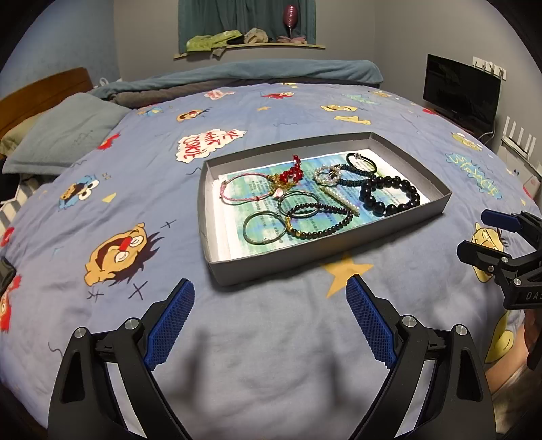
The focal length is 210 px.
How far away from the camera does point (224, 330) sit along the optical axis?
148 millimetres

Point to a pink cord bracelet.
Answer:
(237, 190)

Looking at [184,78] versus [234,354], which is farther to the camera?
[184,78]

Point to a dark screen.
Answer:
[461, 91]

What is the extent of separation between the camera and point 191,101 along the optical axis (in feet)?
2.437

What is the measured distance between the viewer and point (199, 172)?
1.025 ft

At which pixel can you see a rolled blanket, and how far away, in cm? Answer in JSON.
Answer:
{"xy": [271, 71], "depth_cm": 94.8}

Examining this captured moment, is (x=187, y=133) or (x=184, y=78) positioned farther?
(x=184, y=78)

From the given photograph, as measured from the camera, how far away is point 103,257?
0.196m

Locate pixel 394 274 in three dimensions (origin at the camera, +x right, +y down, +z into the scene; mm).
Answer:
(121, 50, 174)

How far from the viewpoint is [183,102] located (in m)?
0.747

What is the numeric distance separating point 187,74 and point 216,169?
102.3 cm

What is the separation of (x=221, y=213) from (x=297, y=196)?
0.313 ft

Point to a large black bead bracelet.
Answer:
[390, 196]

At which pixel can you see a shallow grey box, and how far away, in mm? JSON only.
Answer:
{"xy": [234, 269], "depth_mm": 161}

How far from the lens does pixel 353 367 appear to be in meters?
0.132

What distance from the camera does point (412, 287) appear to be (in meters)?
0.165

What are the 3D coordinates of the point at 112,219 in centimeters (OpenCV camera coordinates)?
(-23.8, -0.6, 24.9)

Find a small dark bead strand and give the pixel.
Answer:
(318,220)

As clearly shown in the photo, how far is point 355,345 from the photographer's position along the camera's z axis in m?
0.142

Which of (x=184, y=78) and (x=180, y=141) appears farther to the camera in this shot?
(x=184, y=78)

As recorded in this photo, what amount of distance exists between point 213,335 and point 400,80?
2.372 m

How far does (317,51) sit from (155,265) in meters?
2.542
